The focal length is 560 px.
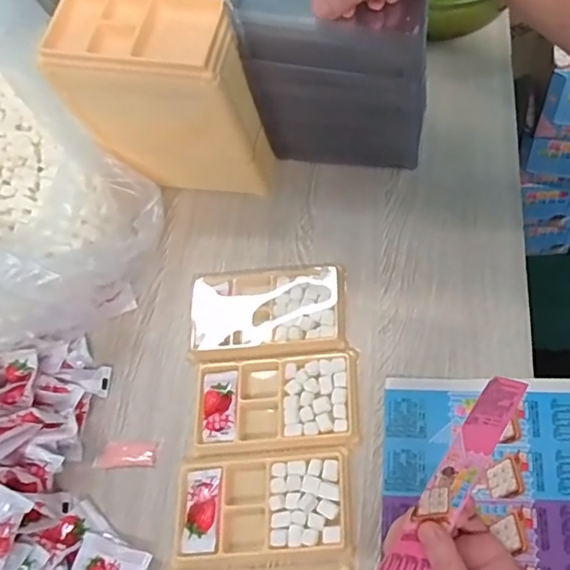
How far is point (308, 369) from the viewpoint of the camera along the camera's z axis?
466 mm

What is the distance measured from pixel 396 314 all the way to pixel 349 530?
0.177m

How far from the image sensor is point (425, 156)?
542 mm

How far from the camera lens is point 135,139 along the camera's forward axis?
529mm

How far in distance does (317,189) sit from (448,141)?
0.462 ft

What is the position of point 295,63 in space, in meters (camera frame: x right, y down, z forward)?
(0.011, -0.175, 0.456)

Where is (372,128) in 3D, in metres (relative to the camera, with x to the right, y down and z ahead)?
(0.080, -0.139, 0.495)

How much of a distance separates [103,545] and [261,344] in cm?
18.9

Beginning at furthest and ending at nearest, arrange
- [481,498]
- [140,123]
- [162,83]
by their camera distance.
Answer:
[140,123] → [162,83] → [481,498]

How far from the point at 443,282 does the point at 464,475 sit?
197 mm

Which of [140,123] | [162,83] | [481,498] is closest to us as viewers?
[481,498]

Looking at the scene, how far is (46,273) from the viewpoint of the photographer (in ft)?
1.543

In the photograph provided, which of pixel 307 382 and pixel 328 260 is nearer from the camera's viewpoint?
pixel 307 382

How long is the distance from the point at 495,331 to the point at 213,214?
0.295 metres

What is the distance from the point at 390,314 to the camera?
476mm

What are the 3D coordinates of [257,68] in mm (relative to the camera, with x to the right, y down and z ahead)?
(-18, -175, 471)

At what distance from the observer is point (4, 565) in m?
0.437

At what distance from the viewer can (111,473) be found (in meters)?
0.483

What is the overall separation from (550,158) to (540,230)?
222mm

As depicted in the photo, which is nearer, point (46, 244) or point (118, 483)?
point (118, 483)

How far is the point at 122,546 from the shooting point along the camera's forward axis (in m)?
0.442

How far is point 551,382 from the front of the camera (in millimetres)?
418
